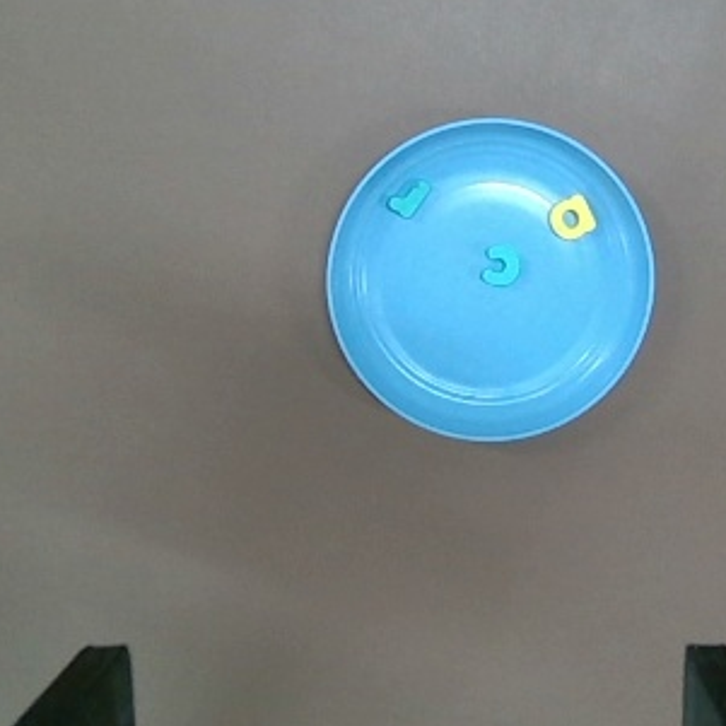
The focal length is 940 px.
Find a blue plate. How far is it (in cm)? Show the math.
Location: (493, 266)
Edges: (329, 279), (652, 279)
Apparent size = 652 - 329 = 323 px
Real size ≈ 19.6 cm
Distance = focal length * real size / apparent size = 940 * 19.6 / 323 = 57.0 cm
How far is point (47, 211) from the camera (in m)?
0.572
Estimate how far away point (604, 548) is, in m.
0.626
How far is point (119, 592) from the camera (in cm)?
62.2
